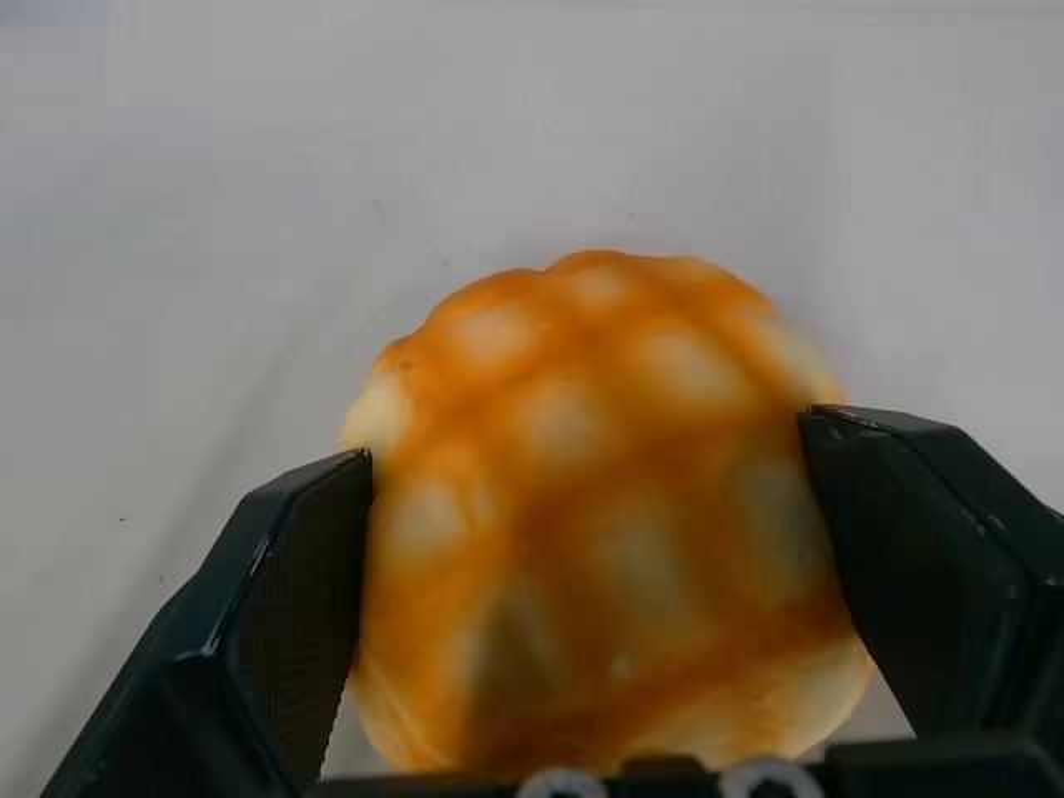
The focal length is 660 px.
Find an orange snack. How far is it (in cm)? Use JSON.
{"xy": [600, 569], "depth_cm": 7.3}
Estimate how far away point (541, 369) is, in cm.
8.8
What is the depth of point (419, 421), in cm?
9.2
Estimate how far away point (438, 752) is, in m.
0.074
